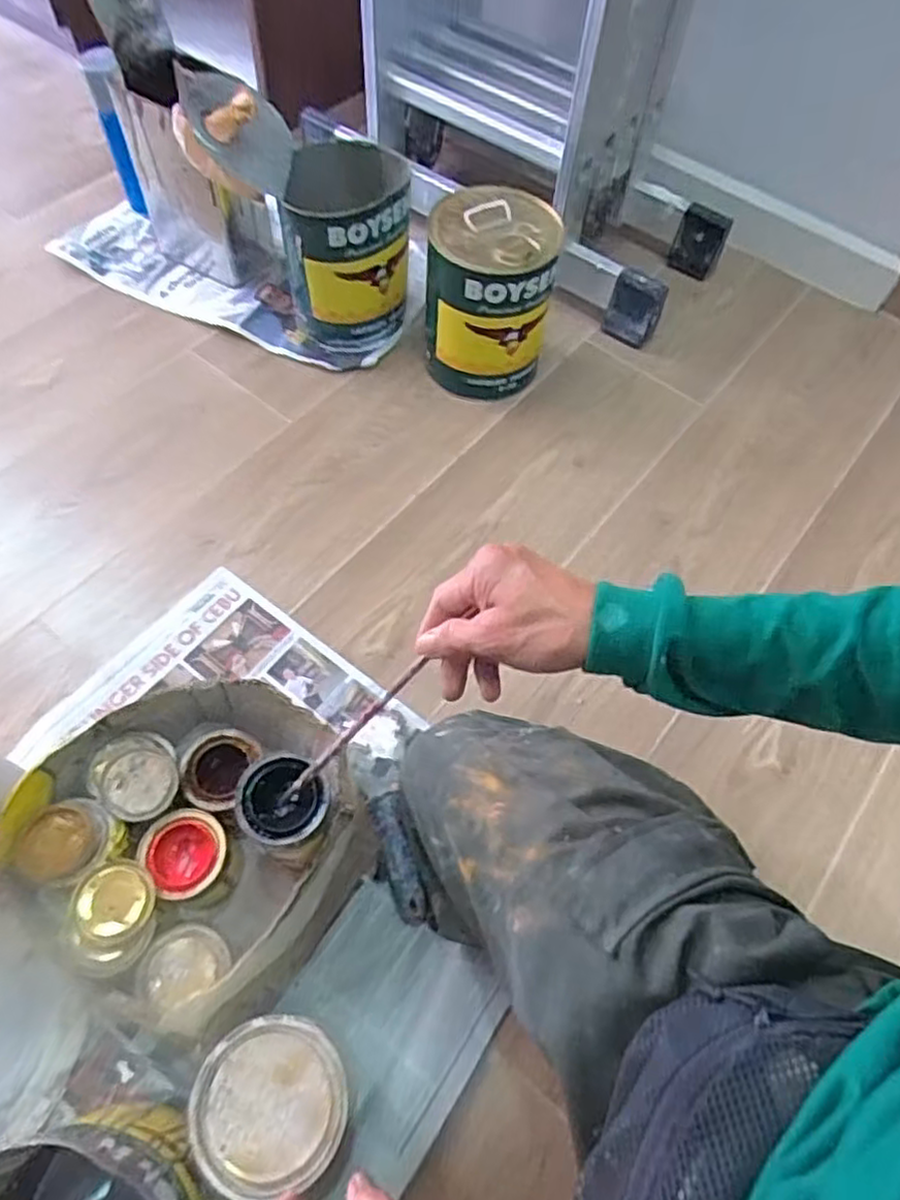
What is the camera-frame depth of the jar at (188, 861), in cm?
63.8
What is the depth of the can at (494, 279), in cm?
93.1
